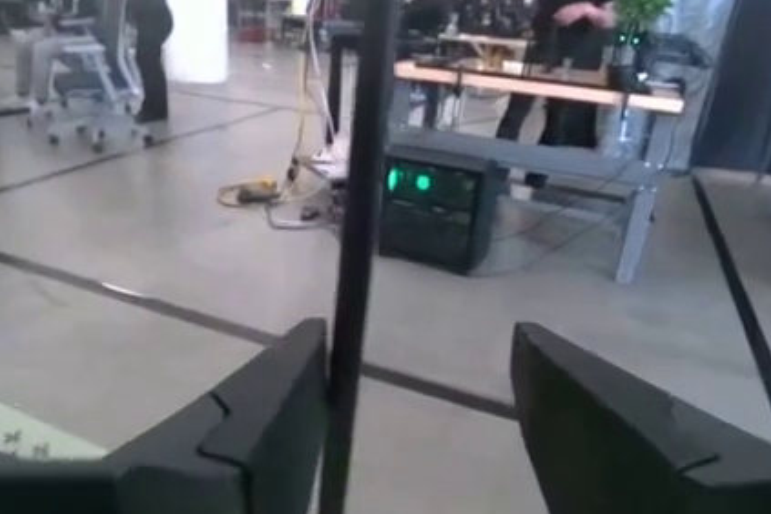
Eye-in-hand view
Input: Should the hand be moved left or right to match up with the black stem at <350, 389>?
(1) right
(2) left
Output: (2)
